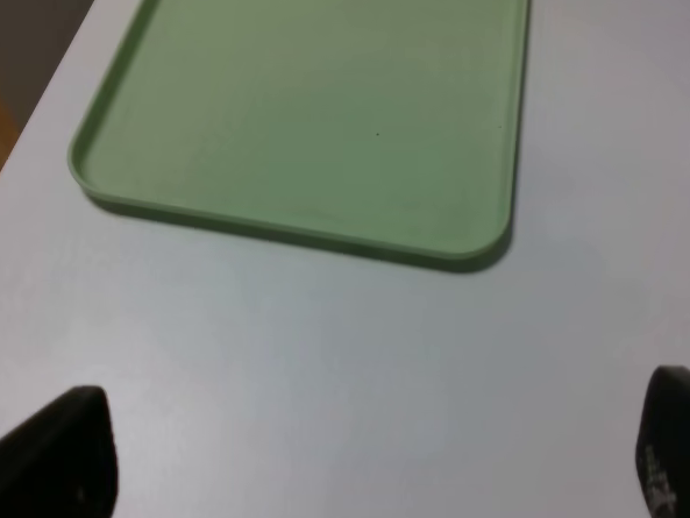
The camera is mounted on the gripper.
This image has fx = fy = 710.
In terms of distance to the camera, which is greater: the spot at pixel (125, 85) or the spot at pixel (512, 277)?
spot at pixel (125, 85)
Is the spot at pixel (254, 505) nearer the camera than the spot at pixel (326, 20), or is it the reverse?
spot at pixel (254, 505)
Estimate how far from the lens the spot at pixel (456, 480) is. Measure in inches. Digits only.
13.8
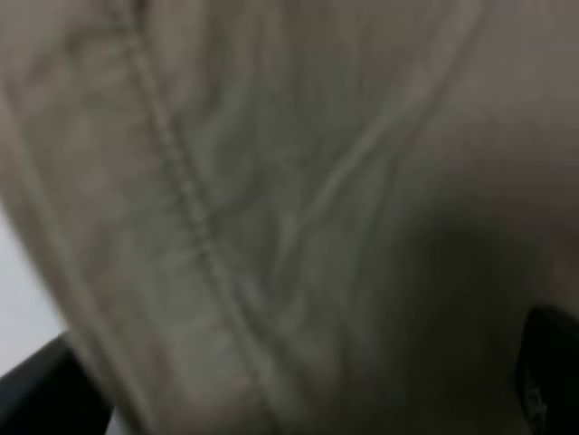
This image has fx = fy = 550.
Estimate how far from the lens the spot at pixel (27, 285) is. Measure in inches. Digits only.
5.4
